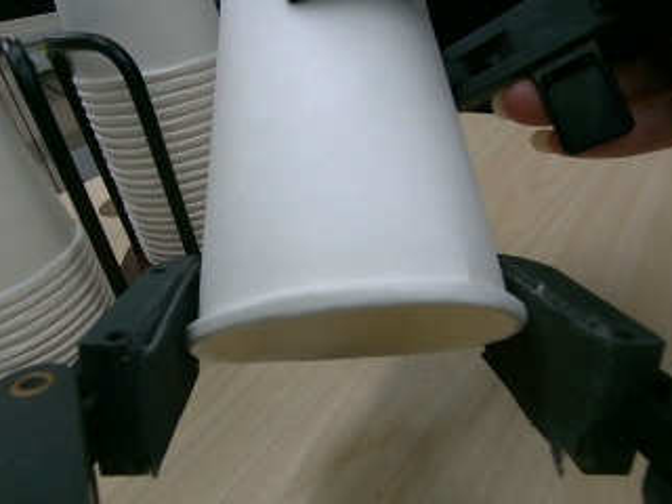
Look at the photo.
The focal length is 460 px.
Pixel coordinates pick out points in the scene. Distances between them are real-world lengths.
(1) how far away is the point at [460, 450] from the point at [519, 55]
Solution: It's about 0.123 m.
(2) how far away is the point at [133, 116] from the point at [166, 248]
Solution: It's about 0.067 m.
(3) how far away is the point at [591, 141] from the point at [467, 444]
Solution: It's about 0.101 m.
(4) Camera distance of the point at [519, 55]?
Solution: That's 0.130 m.
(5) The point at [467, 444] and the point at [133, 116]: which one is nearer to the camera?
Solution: Going with the point at [467, 444].
